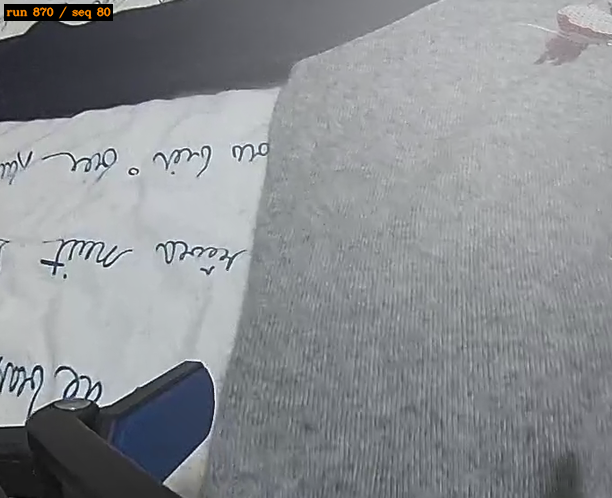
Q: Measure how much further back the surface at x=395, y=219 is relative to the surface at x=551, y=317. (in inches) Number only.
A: 1.8
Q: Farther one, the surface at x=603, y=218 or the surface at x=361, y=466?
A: surface at x=603, y=218
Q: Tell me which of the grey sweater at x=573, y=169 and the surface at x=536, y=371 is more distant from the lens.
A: grey sweater at x=573, y=169
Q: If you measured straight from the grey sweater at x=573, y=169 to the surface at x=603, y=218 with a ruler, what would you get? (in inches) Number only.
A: 1.1
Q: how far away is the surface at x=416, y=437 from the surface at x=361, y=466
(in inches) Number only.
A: 0.7
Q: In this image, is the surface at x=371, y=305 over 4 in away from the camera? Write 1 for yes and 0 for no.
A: 1
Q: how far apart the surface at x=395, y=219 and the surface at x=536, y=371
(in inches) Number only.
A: 3.3
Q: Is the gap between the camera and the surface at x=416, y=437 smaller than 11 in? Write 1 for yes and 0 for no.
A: 1
